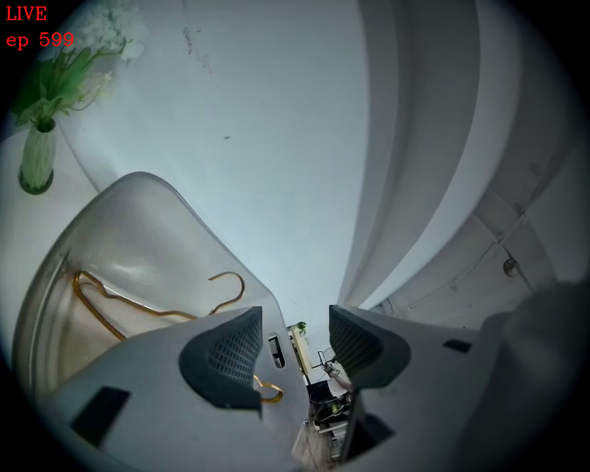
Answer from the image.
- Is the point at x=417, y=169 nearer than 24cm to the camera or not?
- No
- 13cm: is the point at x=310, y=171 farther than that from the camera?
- Yes
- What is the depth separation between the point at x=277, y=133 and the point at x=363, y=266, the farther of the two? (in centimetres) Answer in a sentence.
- Behind the point at x=277, y=133, at a greater camera distance, sits the point at x=363, y=266, by 65.8cm.
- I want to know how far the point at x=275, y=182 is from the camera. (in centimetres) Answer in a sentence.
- Seen from the camera, the point at x=275, y=182 lies at a depth of 28.0cm.
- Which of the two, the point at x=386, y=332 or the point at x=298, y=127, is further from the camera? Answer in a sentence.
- Comparing the point at x=386, y=332 with the point at x=298, y=127, the object at greater depth is the point at x=298, y=127.
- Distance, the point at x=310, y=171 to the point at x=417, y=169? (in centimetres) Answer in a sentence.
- The Euclidean distance from the point at x=310, y=171 to the point at x=417, y=169 measures 32.0cm.
